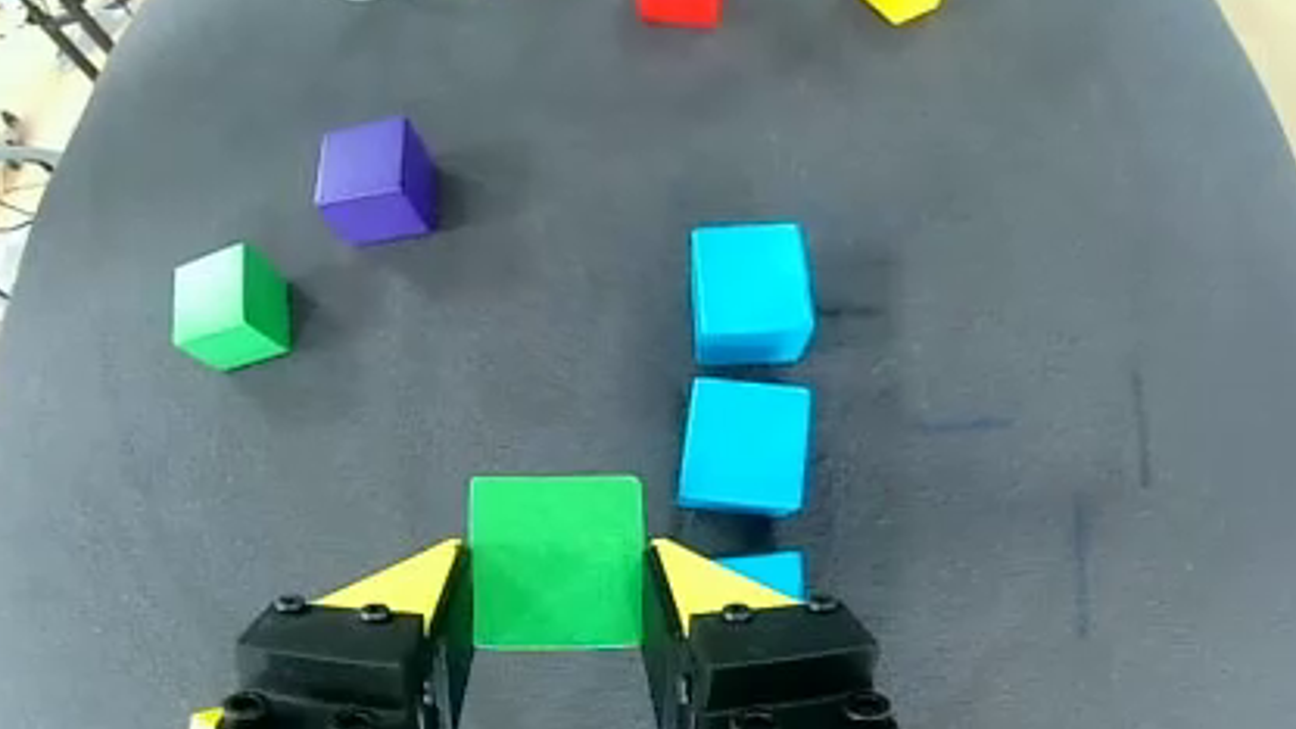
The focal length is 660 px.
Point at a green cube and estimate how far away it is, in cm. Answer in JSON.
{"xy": [556, 562], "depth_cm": 9.7}
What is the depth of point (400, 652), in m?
0.069
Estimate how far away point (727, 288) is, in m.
0.167
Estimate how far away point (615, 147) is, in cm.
22.3
